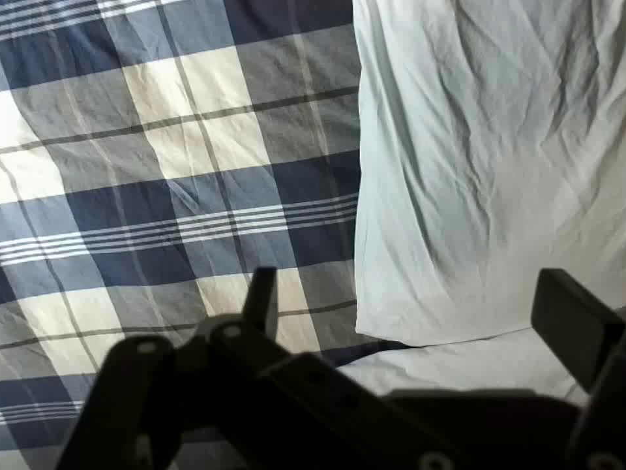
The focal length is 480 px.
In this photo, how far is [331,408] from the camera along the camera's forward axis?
0.275ft

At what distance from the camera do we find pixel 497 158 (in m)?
0.51

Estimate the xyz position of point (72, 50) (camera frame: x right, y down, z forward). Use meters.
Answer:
(-0.306, -0.234, 0.609)

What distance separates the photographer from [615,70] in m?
0.45

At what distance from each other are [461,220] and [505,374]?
9.21 inches

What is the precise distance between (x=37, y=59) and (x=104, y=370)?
655 millimetres

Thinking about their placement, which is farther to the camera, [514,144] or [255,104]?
[255,104]

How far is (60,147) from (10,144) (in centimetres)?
7.4

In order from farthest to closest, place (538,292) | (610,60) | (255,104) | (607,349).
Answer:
(255,104), (610,60), (538,292), (607,349)

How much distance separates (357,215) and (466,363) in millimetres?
255

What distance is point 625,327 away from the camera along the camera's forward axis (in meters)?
0.12

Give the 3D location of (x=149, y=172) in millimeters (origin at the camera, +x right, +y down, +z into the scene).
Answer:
(-232, -88, 677)

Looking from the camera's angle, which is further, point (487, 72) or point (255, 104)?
point (255, 104)

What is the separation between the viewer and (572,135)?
1.580ft

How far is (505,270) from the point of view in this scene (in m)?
0.56

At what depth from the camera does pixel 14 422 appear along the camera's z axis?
0.93 m

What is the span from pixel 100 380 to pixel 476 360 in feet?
2.05

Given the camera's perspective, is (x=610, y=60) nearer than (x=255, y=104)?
Yes

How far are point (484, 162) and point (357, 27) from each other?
201 mm

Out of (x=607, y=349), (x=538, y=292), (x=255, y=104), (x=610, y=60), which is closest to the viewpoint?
(x=607, y=349)

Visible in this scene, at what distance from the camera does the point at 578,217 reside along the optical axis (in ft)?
1.69

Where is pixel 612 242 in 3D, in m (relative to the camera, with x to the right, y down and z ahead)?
(0.323, 0.008, 0.517)

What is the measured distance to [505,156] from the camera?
0.50m
